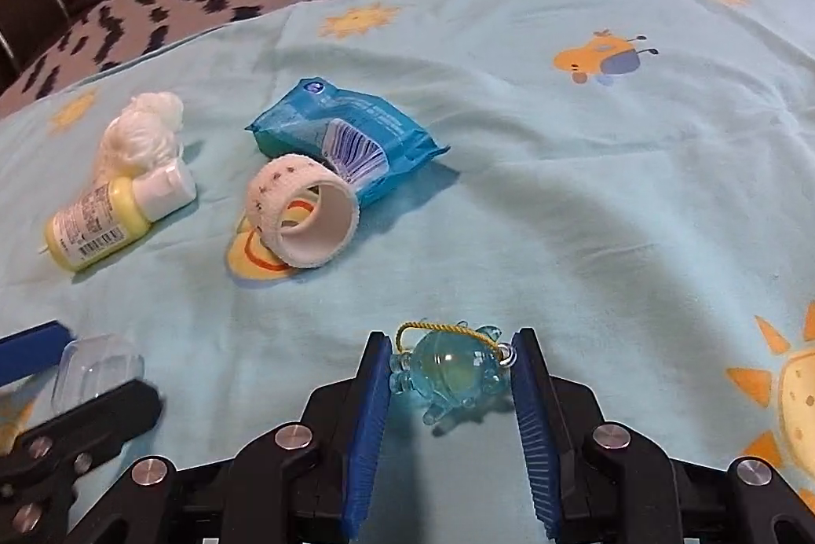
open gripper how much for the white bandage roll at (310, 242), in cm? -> about 3.9 centimeters
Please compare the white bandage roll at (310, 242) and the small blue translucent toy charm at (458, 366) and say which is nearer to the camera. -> the small blue translucent toy charm
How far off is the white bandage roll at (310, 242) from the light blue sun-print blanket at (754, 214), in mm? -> about 153 millimeters
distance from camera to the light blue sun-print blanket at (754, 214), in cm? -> about 14.1 centimeters
